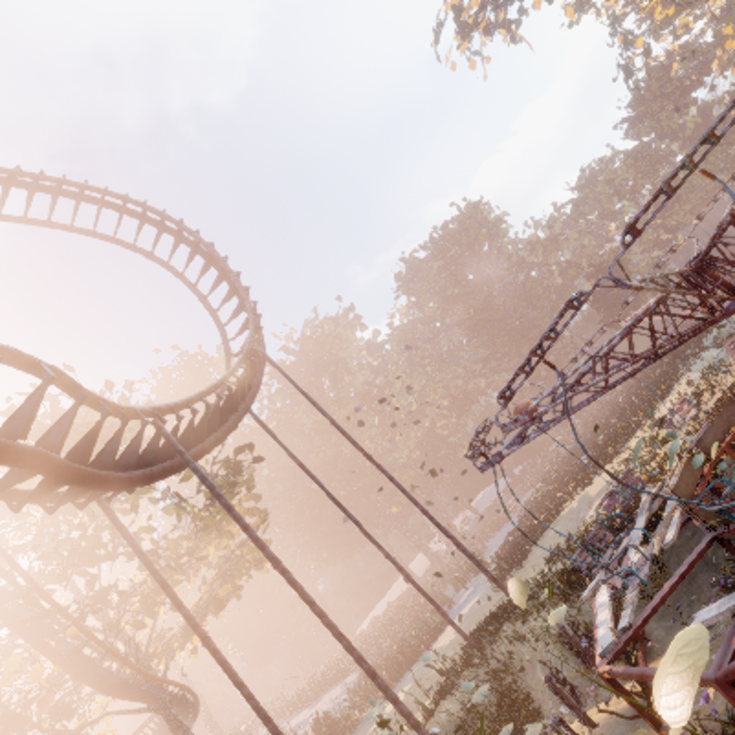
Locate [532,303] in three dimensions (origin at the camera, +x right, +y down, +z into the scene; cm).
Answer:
(1686, -685, 6095)

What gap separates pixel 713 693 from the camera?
27.9ft

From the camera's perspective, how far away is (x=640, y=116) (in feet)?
198

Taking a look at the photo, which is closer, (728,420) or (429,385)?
(728,420)

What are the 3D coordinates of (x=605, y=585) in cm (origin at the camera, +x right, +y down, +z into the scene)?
(451, 410, 1172)

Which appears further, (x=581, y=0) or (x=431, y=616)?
(x=581, y=0)

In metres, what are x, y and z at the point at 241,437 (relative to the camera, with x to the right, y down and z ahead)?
(-13.68, 7.22, 62.87)

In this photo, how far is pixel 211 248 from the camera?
74.8 ft

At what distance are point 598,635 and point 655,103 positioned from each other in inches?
2407

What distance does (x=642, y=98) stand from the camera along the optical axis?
5992 centimetres

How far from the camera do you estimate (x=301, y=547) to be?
73.7 metres

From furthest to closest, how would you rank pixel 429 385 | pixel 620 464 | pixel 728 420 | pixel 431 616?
pixel 429 385 → pixel 431 616 → pixel 620 464 → pixel 728 420

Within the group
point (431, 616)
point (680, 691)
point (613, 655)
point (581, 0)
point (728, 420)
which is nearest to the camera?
point (680, 691)

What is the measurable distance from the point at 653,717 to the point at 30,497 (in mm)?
10207

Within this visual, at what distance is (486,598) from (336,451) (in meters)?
40.3

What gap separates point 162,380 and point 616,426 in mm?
58176

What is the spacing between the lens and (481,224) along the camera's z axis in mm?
67501

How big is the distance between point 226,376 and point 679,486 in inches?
460

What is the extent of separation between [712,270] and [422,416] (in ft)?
210

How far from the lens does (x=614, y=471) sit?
24358 mm

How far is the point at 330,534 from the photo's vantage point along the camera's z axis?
208ft

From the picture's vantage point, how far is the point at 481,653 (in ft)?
57.4

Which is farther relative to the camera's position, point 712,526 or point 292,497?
point 292,497
